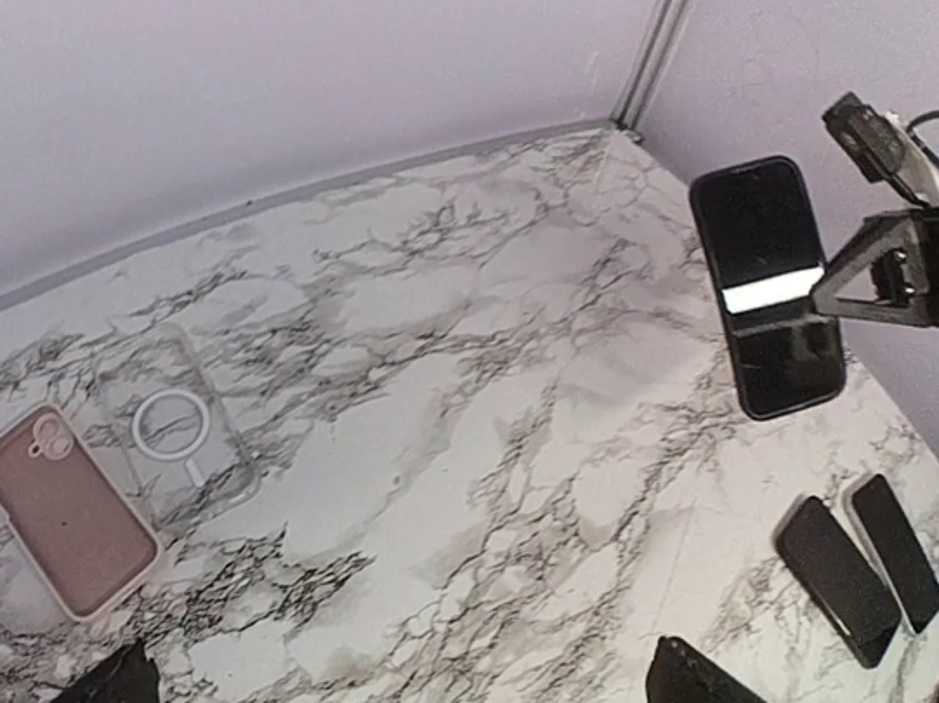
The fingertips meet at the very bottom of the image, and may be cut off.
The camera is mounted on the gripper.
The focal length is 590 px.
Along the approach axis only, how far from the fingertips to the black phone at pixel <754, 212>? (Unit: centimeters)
About 24.2cm
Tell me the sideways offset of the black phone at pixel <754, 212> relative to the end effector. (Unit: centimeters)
20.8cm right
